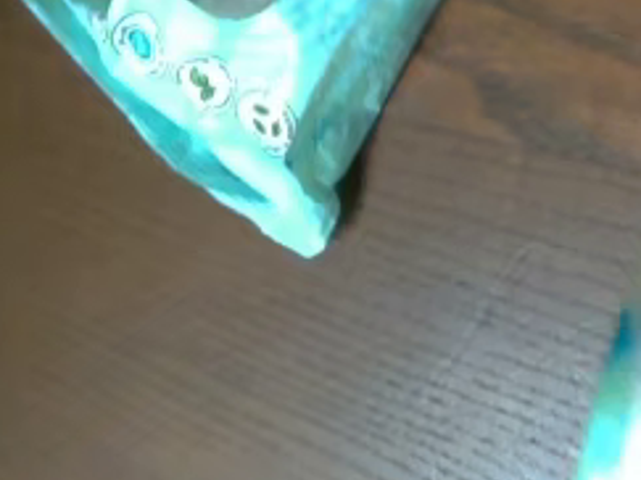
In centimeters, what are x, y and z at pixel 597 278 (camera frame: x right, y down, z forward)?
(5.5, 0.8, 16.6)

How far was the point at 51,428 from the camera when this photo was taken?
251mm

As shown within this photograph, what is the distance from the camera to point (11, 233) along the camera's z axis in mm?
253

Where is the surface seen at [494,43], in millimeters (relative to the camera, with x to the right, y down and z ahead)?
(36, -40, 173)

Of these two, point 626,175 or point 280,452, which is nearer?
point 626,175

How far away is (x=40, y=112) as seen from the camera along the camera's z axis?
0.796 feet

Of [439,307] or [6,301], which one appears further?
[6,301]

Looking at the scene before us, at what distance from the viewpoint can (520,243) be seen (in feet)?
0.57

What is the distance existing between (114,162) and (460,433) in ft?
0.38

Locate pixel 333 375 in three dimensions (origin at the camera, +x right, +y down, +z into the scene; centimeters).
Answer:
(0.3, 3.2, 20.0)

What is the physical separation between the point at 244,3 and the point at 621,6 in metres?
0.07

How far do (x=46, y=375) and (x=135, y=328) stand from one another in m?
0.04

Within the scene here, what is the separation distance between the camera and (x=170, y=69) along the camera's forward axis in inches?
6.78

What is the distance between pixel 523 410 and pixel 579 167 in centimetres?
5.1

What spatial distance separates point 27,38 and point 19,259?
63 mm

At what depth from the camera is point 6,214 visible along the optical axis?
0.25 metres

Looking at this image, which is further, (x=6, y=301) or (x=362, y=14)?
(x=6, y=301)

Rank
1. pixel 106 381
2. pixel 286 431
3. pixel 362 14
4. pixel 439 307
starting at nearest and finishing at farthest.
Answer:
pixel 362 14 < pixel 439 307 < pixel 286 431 < pixel 106 381

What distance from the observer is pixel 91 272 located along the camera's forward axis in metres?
0.24

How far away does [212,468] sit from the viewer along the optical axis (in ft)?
0.73

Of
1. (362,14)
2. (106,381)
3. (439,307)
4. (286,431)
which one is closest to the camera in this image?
(362,14)

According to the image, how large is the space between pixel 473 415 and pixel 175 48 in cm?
9.8

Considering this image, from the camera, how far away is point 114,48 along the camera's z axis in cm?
17.6
